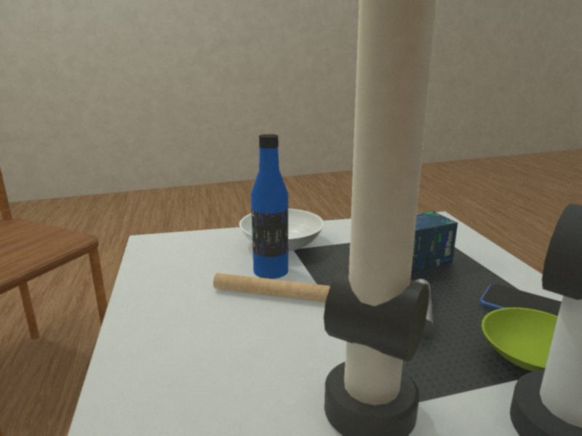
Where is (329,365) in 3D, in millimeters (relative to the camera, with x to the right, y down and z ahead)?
(46, 178, 547)

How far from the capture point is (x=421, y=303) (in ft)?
1.355

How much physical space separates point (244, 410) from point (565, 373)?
1.021 feet

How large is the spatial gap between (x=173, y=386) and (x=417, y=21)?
44.1 cm

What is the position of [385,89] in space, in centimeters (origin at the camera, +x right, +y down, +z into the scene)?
(6.9, -9.4, 33.2)

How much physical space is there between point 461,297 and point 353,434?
0.339 meters

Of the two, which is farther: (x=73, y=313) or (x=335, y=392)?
(x=73, y=313)

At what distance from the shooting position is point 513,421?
0.454 m

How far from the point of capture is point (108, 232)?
2.585 metres

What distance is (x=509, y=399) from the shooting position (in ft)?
1.625

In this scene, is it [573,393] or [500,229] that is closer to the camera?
[573,393]

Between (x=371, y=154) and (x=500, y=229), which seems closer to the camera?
(x=371, y=154)

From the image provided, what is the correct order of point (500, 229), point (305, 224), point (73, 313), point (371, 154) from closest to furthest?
1. point (371, 154)
2. point (305, 224)
3. point (73, 313)
4. point (500, 229)

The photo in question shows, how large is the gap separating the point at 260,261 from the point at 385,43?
479 millimetres

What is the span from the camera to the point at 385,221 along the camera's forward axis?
1.215 feet

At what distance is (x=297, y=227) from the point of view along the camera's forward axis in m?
0.923

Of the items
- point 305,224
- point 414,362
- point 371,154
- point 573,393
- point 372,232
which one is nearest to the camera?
point 371,154

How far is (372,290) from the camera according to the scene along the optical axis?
0.397 metres

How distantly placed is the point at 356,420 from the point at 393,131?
269 mm

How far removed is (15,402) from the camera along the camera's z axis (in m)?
1.357

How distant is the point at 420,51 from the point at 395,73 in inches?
0.90

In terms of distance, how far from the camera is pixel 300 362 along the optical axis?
0.553 metres

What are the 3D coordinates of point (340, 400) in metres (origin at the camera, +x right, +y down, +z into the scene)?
(0.048, 0.178, 0.446)
